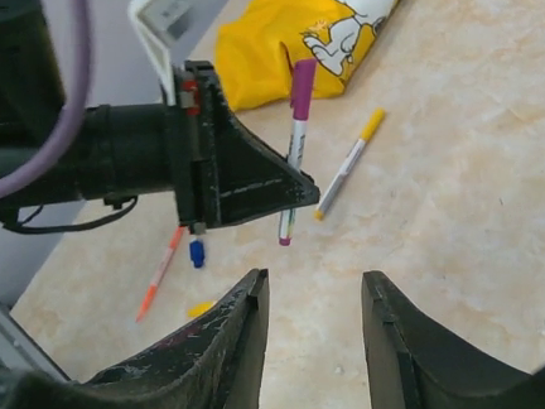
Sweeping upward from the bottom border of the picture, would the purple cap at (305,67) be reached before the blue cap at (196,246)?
no
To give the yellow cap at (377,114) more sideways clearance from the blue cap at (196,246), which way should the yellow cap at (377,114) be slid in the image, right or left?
right
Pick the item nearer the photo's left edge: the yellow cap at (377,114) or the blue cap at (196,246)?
the blue cap
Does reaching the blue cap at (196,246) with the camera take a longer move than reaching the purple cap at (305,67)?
yes
